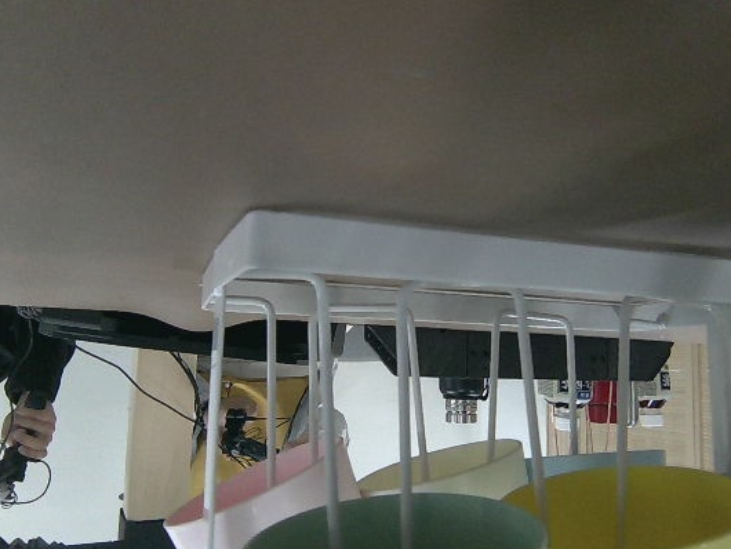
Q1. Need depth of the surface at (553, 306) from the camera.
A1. 337 mm

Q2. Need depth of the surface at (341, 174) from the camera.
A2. 128 mm

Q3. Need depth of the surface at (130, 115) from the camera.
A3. 101 mm

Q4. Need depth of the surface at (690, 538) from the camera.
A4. 183 mm

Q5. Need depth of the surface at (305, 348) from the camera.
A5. 596 mm

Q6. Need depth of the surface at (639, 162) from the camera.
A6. 113 mm

